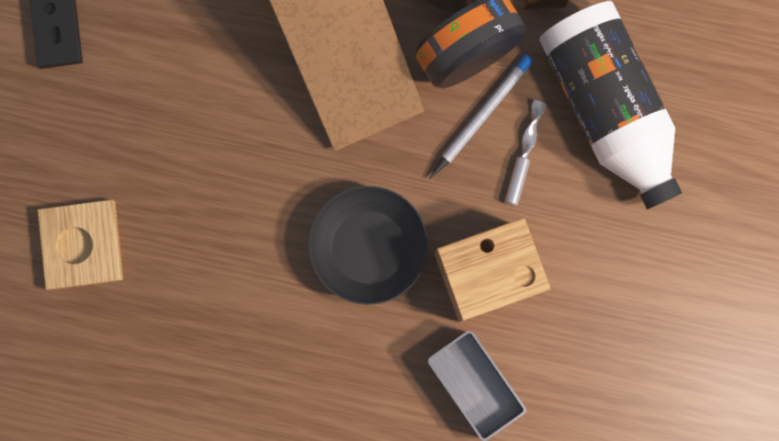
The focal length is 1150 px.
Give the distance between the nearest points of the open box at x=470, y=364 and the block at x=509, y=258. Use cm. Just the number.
1
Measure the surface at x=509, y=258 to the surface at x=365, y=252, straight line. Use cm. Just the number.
12
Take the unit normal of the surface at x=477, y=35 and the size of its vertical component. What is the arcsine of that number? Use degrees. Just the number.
88
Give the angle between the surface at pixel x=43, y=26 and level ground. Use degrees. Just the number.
0
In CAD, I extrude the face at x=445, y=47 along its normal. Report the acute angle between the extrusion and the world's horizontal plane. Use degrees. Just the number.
54
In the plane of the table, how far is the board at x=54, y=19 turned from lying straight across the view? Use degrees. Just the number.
82
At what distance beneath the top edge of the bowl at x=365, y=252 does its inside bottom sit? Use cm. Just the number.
2
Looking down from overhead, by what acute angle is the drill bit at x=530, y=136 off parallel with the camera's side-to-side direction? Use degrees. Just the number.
74
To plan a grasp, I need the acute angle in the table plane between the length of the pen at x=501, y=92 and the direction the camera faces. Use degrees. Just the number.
39
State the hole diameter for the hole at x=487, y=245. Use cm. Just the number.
1
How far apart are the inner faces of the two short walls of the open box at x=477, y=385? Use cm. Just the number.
7
